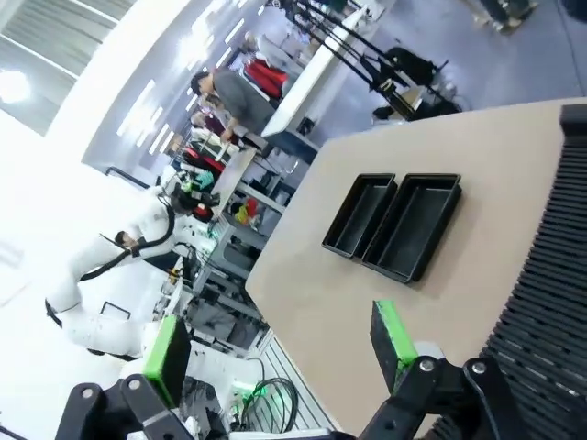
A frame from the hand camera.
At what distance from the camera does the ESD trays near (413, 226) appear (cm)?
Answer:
55.1cm
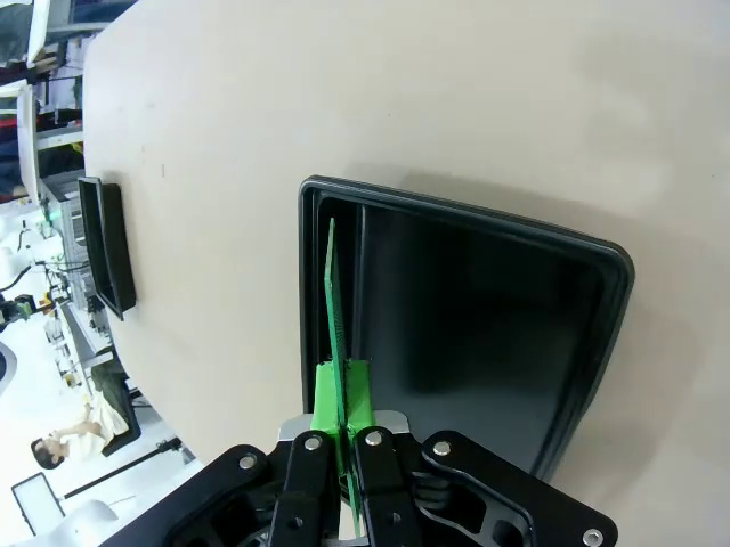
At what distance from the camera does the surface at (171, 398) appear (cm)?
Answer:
50.7cm
